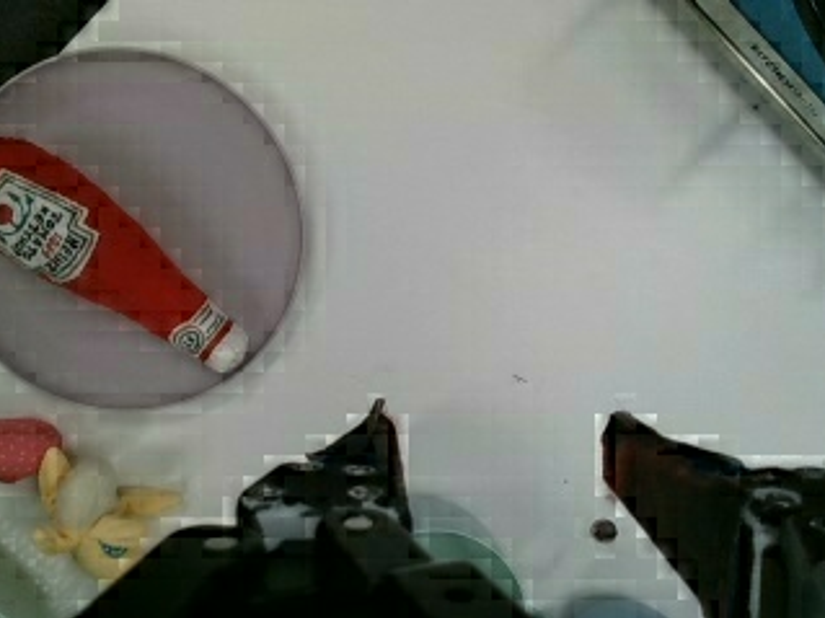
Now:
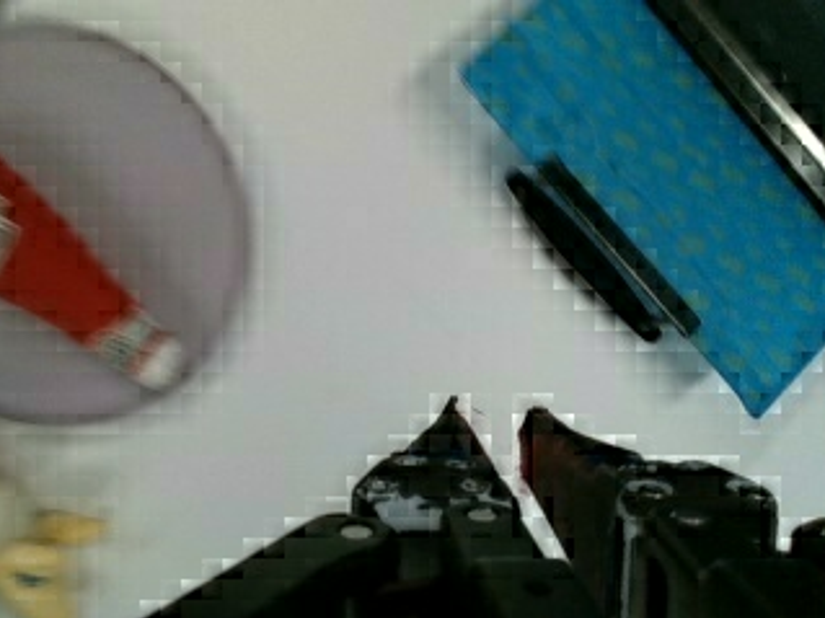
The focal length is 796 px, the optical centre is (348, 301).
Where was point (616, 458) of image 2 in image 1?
on the gripper
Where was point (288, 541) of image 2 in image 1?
on the gripper
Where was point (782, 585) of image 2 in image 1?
on the gripper
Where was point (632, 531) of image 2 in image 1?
on the gripper
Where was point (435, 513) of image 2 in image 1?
on the gripper
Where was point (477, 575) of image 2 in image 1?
on the gripper
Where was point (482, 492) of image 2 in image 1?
on the gripper
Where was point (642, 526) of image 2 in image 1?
on the gripper
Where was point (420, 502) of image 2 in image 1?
on the gripper
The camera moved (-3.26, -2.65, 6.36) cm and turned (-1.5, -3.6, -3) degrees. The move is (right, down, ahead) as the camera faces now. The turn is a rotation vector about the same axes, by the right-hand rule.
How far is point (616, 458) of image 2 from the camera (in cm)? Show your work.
Match in image 1: it moves with the camera, so can't triangulate
Estimated depth ≈ 14.4 cm
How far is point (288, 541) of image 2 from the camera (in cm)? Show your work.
Match in image 1: it moves with the camera, so can't triangulate
Estimated depth ≈ 10.3 cm
